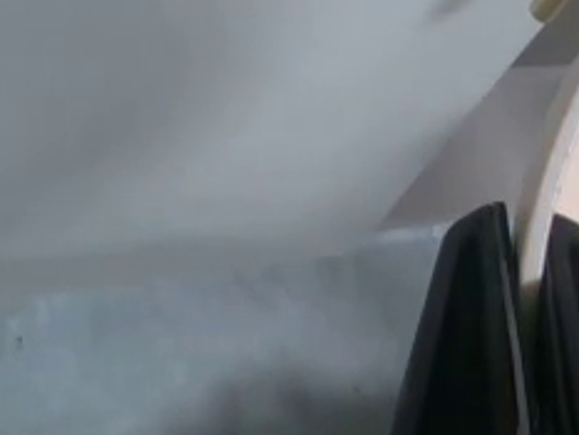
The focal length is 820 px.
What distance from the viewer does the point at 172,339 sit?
0.782 meters

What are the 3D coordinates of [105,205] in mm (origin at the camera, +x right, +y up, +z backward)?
(-102, 6, -498)

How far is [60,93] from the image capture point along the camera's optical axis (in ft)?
1.190

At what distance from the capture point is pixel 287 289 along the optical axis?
32.14 inches

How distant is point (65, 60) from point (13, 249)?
239 mm

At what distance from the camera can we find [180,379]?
77.3cm

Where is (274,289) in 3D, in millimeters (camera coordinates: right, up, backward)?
(-12, -71, -813)

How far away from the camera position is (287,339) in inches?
31.52

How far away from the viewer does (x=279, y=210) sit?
0.574m

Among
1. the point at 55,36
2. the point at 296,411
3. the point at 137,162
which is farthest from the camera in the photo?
the point at 296,411

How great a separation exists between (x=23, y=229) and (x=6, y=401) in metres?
0.286

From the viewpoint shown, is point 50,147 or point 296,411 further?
point 296,411

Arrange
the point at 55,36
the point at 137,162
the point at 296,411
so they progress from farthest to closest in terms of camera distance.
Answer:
1. the point at 296,411
2. the point at 137,162
3. the point at 55,36

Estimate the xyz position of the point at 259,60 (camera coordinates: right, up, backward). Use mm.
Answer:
(-11, 67, -365)

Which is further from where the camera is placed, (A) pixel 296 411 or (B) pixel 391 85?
(A) pixel 296 411

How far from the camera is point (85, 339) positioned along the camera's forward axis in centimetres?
76.9

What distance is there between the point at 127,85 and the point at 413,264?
20.95 inches

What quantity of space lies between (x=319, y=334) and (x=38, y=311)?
0.827 ft

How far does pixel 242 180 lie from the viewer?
0.500 metres

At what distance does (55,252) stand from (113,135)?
0.183 meters

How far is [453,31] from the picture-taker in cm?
36.8

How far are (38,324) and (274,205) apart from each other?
31.1cm
